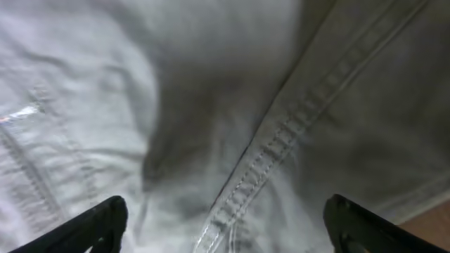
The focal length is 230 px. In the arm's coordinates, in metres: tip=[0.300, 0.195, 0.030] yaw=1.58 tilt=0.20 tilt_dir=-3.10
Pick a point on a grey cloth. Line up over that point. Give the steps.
Grey cloth: pixel (222, 109)
Where the gripper would land: (226, 175)
Gap right in the image ~ -0.003 m
Gap up in the image ~ 0.036 m
Image right, in the arm's axes = (cos(yaw), sin(yaw)) = (cos(1.58), sin(1.58)) = (-0.009, 1.000)
Image up, in the arm's axes = (-sin(yaw), cos(yaw)) = (-1.000, -0.009)
Move = gap right * image right + gap up * image up = -0.003 * (-0.009, 1.000) + 0.036 * (-1.000, -0.009) = (-0.036, -0.003) m
New position = tip + move = (0.300, 0.195) + (-0.036, -0.003) = (0.264, 0.192) m
Length of the move = sqrt((-0.036)**2 + (-0.003)**2) = 0.036 m
Already lined up (within 0.02 m)? 0.036 >= 0.02, so no
